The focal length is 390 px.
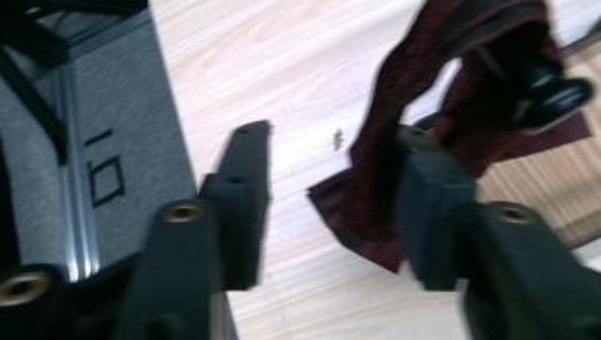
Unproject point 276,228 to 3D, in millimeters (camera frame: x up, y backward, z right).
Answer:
(-41, -269, -17)

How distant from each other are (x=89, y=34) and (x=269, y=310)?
4.294 ft

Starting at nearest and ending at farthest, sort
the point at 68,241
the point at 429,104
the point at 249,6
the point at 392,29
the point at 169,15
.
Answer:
1. the point at 429,104
2. the point at 392,29
3. the point at 249,6
4. the point at 169,15
5. the point at 68,241

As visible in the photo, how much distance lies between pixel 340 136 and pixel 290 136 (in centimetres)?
3.7

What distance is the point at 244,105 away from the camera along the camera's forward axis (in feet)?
0.978

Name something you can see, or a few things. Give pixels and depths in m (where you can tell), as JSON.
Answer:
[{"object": "metal rail", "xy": [80, 189], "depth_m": 1.109}, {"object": "knobbed hook", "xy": [555, 97]}, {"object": "bow tie", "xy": [377, 166]}]

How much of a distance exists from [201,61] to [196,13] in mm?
49

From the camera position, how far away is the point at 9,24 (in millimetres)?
1078

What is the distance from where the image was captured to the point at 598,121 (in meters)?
0.222

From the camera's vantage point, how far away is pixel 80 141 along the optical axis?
115.0cm

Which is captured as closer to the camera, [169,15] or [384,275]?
[384,275]

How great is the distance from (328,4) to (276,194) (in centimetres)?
15.5

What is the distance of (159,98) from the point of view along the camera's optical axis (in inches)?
43.49

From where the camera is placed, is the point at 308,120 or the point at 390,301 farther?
the point at 308,120

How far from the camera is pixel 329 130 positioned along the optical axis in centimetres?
27.5

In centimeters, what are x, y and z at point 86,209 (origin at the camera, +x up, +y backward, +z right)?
(-11.1, -109.0, -60.9)

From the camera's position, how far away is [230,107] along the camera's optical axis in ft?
0.989

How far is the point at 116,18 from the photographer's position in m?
1.225
